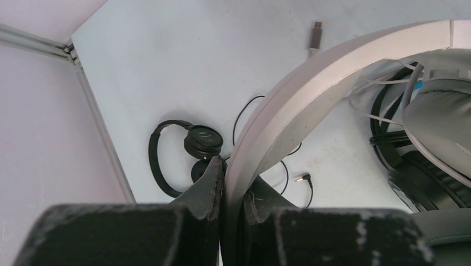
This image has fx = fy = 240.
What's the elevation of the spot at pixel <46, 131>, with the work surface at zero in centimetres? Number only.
8

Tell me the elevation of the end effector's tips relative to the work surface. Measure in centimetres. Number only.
29

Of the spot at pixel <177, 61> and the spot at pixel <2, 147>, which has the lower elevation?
spot at pixel <177, 61>

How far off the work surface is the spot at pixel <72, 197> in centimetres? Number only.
8

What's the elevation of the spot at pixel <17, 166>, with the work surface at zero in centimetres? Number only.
15

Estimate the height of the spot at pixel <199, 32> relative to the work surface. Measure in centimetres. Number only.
0

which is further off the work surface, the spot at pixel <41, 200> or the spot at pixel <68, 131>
spot at pixel <41, 200>

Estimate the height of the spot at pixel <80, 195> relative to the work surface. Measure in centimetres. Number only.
6

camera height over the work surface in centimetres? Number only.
43

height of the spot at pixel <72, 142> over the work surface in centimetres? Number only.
4

